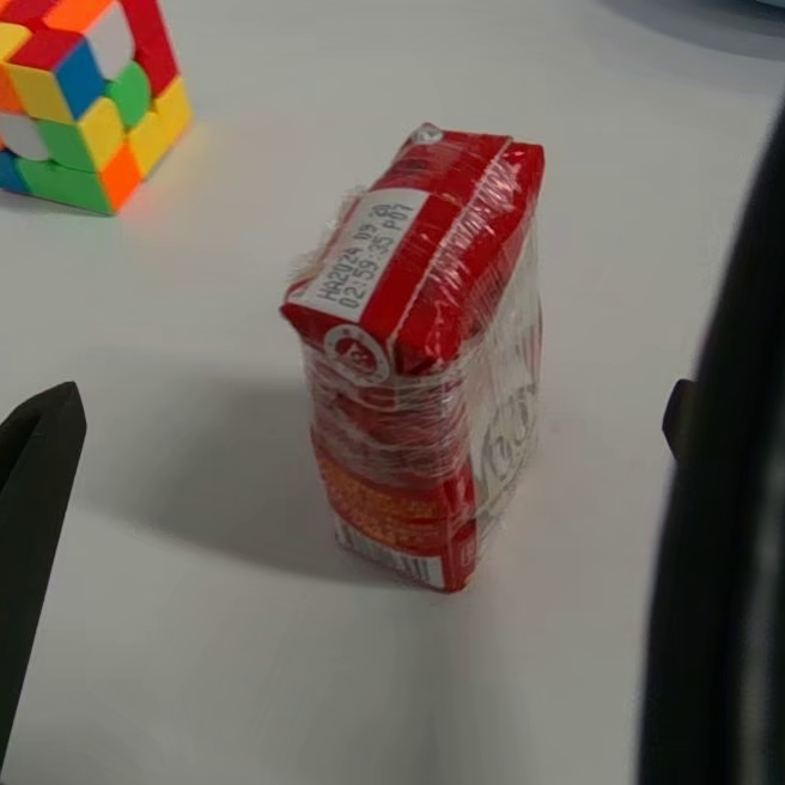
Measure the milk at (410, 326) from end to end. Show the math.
Physical size ≈ 9.3 cm
Endpoints: (407, 575), (413, 131)
Size in pixels = √((413 - 407)² + (575 - 131)²) = 444 px
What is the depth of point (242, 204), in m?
0.262
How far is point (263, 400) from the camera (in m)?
0.217
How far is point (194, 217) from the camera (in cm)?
26.2
